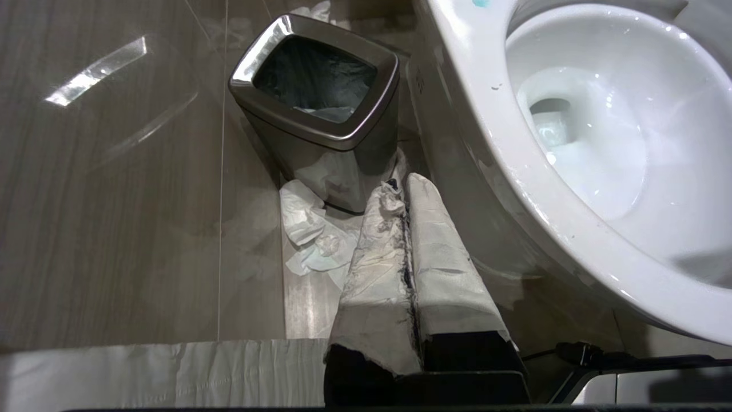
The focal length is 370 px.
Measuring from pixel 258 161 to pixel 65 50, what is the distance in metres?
0.453

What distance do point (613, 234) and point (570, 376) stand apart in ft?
0.855

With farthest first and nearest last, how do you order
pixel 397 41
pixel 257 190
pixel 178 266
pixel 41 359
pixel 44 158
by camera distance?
pixel 397 41 → pixel 257 190 → pixel 178 266 → pixel 44 158 → pixel 41 359

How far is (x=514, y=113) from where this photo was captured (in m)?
0.379

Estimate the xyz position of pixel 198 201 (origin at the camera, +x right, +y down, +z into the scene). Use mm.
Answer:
(-213, -13, 475)

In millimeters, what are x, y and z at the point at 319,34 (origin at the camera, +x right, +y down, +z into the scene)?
(-74, -286, 600)

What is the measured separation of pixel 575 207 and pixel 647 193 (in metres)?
0.244

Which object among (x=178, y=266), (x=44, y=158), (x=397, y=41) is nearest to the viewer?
(x=44, y=158)

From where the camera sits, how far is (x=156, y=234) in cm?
38.1

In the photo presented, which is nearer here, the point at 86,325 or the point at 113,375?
the point at 113,375

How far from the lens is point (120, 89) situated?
1.142 ft

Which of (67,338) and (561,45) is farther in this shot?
(561,45)

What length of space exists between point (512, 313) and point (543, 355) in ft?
0.373

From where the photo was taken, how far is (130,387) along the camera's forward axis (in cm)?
16.3

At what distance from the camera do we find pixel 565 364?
596 mm

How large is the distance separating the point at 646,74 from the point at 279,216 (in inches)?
27.52

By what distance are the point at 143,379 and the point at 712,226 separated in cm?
56.6

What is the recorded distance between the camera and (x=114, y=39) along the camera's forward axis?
346 mm

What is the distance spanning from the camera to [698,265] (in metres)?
0.414

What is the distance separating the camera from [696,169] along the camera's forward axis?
0.469 meters

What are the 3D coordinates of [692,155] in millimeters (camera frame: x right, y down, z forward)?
(420, -72, 477)

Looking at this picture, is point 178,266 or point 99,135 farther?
point 178,266

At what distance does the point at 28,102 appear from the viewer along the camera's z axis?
25.2cm
